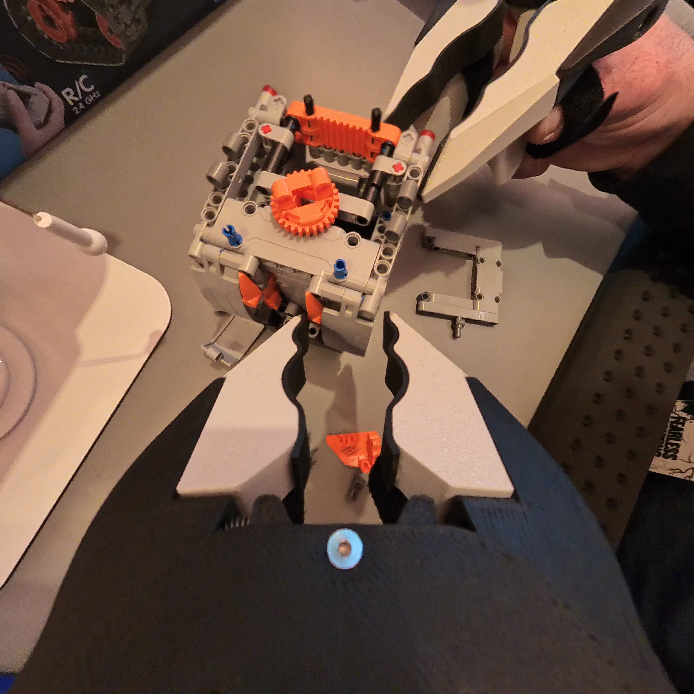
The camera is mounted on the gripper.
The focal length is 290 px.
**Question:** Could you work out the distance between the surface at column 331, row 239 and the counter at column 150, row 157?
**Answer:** I get 0.20 m.

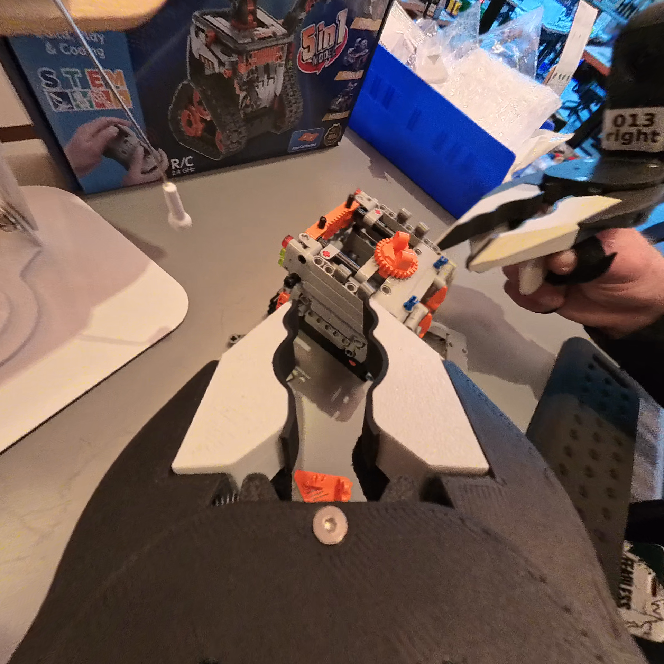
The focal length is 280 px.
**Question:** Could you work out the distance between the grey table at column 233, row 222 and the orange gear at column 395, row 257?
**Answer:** I get 0.19 m.

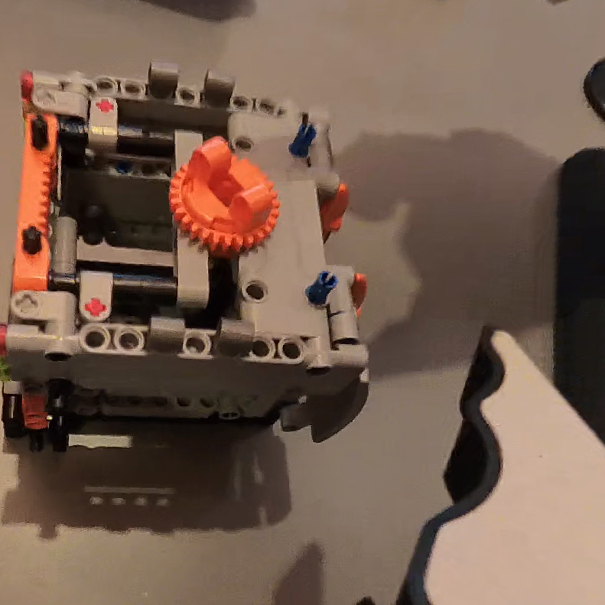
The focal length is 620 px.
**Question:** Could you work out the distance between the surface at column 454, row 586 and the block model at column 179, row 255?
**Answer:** I get 0.11 m.

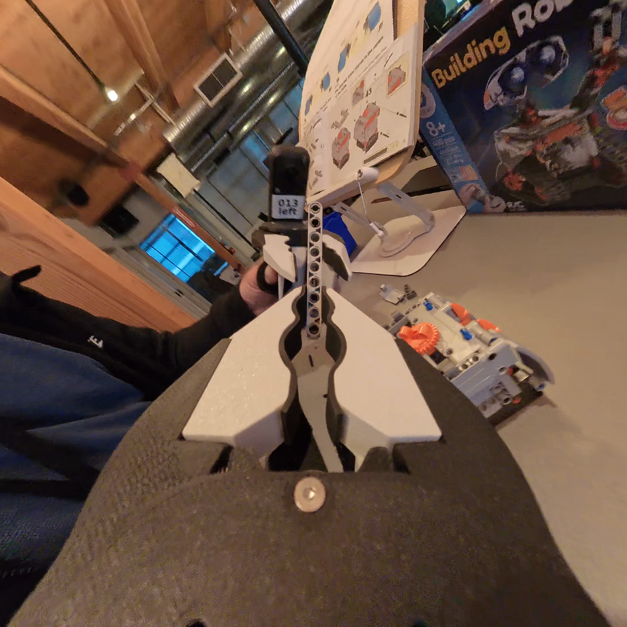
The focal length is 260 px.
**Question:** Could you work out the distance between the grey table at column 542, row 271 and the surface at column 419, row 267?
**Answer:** I get 0.17 m.

